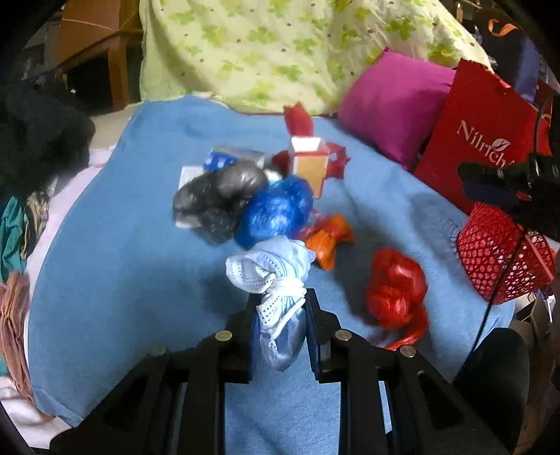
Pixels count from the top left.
**depth check: the spot at (312, 386) vs the spot at (346, 292), which is farther**
spot at (346, 292)

**From where the camera sits, does the knotted pale-blue mask at (271, 276) lie nearer than the spot at (351, 150)? Answer yes or no.**
Yes.

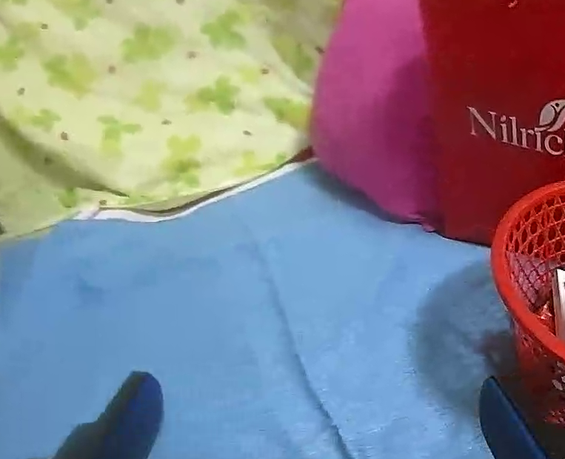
**depth check: the spot at (154, 227) vs the spot at (466, 372), which is farther**
spot at (154, 227)

**From where the camera sits, does the pink cushion at (378, 97) lie nearer than the spot at (41, 312)? Answer yes or no.**
Yes.

